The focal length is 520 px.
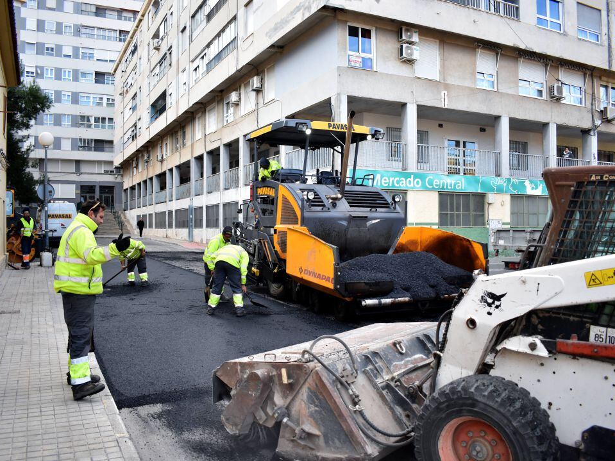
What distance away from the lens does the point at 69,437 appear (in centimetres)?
354

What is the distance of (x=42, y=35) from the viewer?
52.9 m

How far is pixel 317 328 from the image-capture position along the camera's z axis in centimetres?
708

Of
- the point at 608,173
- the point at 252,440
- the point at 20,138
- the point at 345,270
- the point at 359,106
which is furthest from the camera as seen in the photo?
the point at 20,138

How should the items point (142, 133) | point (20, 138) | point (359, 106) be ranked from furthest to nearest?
point (142, 133)
point (20, 138)
point (359, 106)

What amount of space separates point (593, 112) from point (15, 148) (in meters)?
27.2

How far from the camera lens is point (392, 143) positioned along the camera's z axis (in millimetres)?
19057

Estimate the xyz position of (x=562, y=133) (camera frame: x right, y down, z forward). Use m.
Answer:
(12.17, -4.63, 24.57)

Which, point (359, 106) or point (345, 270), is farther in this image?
point (359, 106)

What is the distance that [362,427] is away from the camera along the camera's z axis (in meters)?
2.89

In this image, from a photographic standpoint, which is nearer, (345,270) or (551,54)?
(345,270)

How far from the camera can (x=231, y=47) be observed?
24368 millimetres

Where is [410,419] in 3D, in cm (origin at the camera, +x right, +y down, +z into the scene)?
(63, 115, 315)

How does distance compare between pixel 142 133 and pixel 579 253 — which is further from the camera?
pixel 142 133

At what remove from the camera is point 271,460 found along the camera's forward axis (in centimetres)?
330

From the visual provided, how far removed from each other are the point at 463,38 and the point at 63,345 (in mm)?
18405

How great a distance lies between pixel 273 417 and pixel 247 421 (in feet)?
0.68

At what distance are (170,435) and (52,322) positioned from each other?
14.9 feet

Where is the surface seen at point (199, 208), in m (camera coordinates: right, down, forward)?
(-6.37, -1.29, 30.56)

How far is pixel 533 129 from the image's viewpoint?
925 inches

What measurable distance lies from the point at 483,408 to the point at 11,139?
89.1ft

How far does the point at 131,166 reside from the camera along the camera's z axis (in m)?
49.8

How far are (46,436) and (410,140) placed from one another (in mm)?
16571
